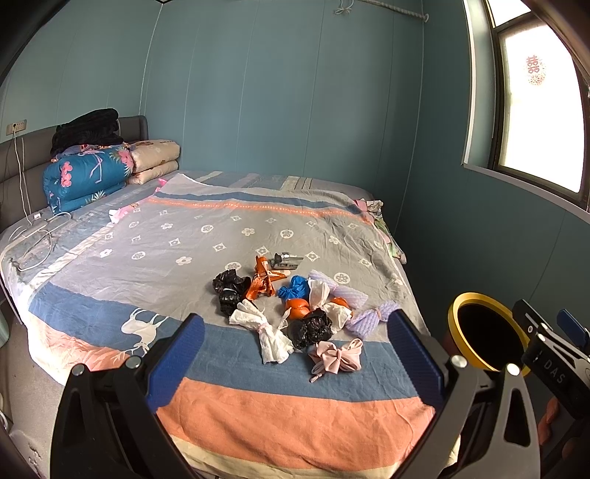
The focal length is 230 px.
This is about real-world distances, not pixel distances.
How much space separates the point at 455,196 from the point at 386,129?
923mm

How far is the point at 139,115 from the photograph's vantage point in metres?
1.723

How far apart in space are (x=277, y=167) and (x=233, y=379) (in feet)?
5.826

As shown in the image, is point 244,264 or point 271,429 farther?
point 244,264

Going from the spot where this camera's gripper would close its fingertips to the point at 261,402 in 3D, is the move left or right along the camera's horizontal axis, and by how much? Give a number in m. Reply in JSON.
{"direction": "left", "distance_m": 0.048}

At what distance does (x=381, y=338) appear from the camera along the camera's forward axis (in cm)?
40.9

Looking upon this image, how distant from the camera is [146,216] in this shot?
0.780m

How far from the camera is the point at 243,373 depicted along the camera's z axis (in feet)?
1.047

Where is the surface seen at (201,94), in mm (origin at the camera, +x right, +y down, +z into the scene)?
(-857, -1434, 1593)

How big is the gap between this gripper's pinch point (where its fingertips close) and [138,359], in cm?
9.0

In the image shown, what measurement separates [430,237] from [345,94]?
4.115ft

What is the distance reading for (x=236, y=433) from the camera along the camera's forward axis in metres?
0.223

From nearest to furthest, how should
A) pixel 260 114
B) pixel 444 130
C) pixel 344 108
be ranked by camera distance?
pixel 444 130
pixel 344 108
pixel 260 114

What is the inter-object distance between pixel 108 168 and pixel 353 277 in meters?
1.521

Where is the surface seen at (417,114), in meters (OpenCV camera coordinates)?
(0.994, -1.110, 1.397)

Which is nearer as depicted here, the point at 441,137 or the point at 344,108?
the point at 441,137

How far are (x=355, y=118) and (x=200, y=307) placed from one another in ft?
5.691

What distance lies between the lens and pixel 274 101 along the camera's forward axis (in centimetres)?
156.9

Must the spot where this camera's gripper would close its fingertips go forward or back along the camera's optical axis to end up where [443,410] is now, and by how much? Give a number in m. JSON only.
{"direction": "back", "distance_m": 0.086}

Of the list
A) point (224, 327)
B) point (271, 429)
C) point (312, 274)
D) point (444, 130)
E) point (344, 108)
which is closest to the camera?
point (271, 429)

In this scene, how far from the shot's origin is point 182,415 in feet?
0.742

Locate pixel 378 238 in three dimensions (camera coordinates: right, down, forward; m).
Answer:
(0.298, -0.042, 0.770)

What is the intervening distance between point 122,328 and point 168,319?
10.4cm

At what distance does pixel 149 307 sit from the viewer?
1.336 feet

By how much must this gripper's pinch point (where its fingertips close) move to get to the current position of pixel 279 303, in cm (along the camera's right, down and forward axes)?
(-3.4, 8.1, 36.0)

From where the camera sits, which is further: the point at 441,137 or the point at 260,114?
the point at 260,114

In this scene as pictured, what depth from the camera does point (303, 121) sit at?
1619 millimetres
